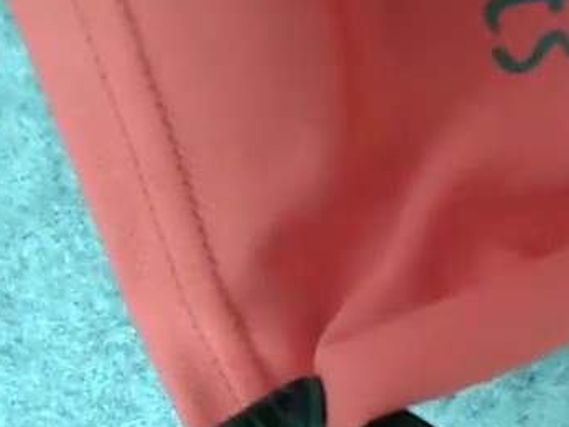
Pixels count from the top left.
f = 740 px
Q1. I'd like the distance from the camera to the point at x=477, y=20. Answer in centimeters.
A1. 13.8 cm, roughly.

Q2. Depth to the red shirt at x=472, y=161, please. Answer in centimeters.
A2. It's roughly 14.4 cm from the lens.

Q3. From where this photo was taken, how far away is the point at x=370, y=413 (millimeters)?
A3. It's about 127 mm away.

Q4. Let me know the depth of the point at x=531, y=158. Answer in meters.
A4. 0.144 m.

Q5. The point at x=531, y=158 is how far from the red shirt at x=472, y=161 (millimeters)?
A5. It comes to 12 mm.

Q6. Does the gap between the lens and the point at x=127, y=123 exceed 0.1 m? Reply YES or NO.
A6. YES.

